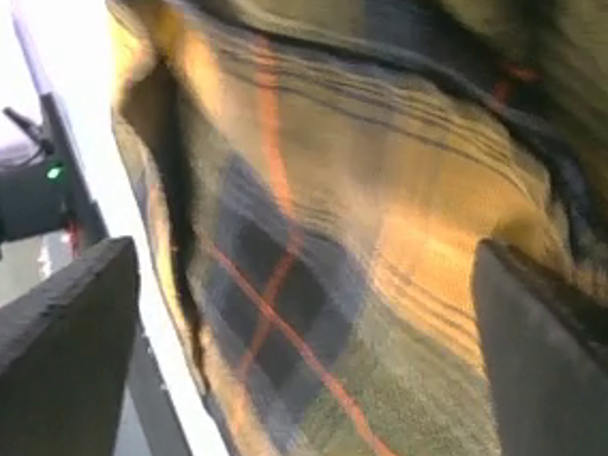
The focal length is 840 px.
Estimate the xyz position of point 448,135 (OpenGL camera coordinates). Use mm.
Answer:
(24, 16, -140)

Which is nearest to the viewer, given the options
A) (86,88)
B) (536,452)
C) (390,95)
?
(536,452)

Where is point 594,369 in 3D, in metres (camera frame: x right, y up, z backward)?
(0.031, -0.015, -0.090)

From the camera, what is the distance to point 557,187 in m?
0.12

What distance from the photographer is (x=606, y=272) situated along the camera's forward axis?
0.402 ft

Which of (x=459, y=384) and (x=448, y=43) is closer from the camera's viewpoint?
(x=448, y=43)

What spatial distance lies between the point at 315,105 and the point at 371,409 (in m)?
0.08

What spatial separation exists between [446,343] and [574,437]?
0.07m

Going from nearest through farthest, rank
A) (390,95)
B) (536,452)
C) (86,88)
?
(536,452) < (390,95) < (86,88)

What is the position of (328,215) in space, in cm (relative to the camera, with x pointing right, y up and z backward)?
(0.6, 0.3, -18.8)

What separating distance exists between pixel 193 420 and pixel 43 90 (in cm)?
44.7

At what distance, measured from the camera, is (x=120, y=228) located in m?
0.61

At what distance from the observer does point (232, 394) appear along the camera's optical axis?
0.907 ft

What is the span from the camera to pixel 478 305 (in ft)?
0.49

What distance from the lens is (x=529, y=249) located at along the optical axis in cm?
13.6

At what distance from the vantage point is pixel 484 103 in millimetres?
128

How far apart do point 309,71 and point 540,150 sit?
0.05 metres

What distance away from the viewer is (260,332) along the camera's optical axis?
0.805 feet

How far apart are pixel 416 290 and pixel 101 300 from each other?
0.234 feet

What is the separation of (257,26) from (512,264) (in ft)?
0.23

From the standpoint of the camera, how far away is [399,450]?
0.20 metres

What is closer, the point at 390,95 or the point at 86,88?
the point at 390,95
